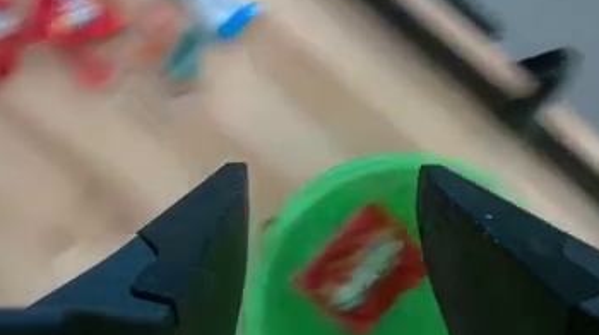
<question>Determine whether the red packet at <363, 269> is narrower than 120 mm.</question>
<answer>Yep</answer>
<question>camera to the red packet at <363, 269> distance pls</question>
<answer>~39.6 cm</answer>
